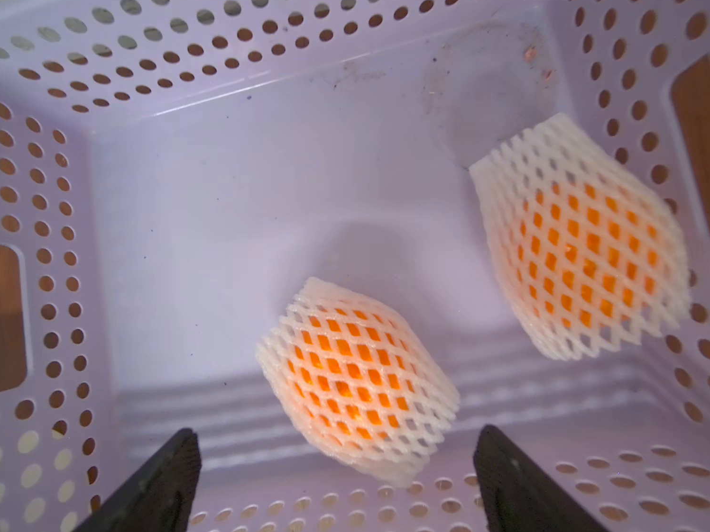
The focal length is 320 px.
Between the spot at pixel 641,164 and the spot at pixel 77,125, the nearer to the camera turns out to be the spot at pixel 641,164.
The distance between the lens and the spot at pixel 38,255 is one hundred sixty-seven millimetres.
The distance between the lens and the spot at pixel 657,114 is one hundred forty-three millimetres.
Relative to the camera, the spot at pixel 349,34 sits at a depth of one hundred eighty-two millimetres.
